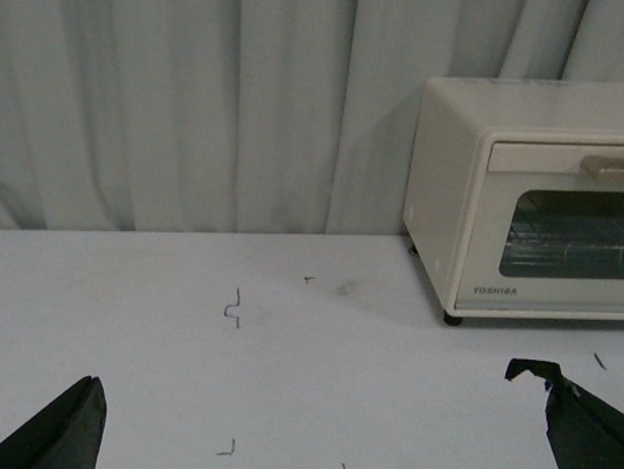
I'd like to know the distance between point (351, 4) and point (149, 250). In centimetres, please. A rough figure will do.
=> 35 centimetres
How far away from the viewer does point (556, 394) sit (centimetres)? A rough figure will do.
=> 10 centimetres
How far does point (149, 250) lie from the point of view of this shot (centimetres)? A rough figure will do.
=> 64 centimetres
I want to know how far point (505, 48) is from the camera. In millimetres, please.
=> 594 millimetres
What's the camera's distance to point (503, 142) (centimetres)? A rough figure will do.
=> 43 centimetres
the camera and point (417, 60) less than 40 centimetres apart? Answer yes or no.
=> no
